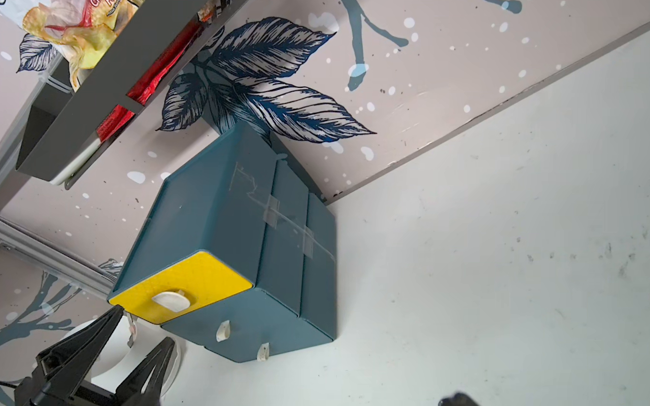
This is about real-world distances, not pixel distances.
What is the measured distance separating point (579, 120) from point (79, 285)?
3.390 feet

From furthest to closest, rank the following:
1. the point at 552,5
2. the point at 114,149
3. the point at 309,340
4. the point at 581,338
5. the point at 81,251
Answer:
the point at 81,251 > the point at 114,149 > the point at 552,5 > the point at 309,340 > the point at 581,338

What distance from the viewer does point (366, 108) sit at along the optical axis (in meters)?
0.55

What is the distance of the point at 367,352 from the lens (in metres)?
0.39

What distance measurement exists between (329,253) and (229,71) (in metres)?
0.31

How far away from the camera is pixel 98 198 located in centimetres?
65.5

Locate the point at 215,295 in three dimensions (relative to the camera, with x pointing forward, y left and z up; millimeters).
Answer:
(347, 124, -97)

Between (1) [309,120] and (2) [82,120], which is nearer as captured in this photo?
(2) [82,120]

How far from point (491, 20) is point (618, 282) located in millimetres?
345

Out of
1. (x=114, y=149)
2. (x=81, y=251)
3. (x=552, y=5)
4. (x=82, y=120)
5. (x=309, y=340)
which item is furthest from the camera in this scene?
(x=81, y=251)

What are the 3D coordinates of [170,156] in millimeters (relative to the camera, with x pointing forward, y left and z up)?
(597, 296, 82)

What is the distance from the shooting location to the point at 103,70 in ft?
1.00

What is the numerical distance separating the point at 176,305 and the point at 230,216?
119mm

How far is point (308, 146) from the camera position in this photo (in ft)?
1.94

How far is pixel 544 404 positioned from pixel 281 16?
0.51 m

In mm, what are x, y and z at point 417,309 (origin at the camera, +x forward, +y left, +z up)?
(385, -107, -118)

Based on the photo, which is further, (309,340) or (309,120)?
(309,120)

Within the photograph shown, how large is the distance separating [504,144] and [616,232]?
16.8 centimetres

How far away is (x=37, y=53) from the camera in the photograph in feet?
1.54

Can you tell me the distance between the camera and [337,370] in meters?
0.39

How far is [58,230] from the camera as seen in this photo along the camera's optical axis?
27.83 inches

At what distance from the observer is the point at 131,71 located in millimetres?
316

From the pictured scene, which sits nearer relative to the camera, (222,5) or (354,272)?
(222,5)
